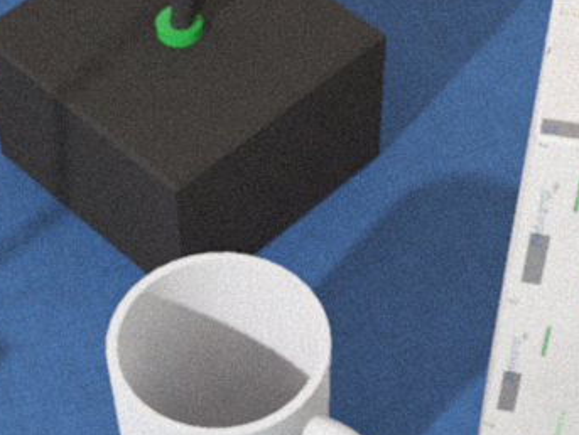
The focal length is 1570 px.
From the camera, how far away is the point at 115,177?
62.4cm

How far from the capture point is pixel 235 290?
543 mm

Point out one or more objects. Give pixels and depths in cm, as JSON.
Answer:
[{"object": "mug", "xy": [230, 375], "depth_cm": 58.5}]

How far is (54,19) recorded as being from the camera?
25.45 inches

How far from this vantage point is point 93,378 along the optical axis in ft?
2.066

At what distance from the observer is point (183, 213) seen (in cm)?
60.4

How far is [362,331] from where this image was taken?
64.3 cm

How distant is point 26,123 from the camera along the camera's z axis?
26.00 inches

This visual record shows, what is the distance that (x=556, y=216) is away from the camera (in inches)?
17.31
